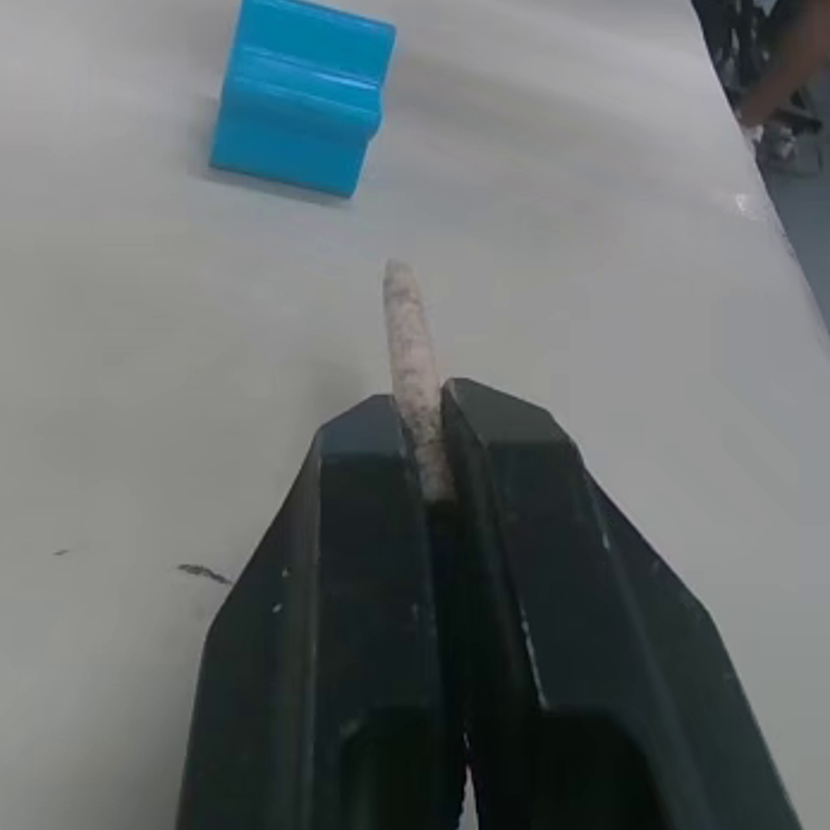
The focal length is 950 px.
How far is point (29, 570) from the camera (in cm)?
10.3
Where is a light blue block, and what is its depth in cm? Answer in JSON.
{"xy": [302, 89], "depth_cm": 16.6}
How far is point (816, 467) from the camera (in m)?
0.150
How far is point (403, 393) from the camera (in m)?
0.104
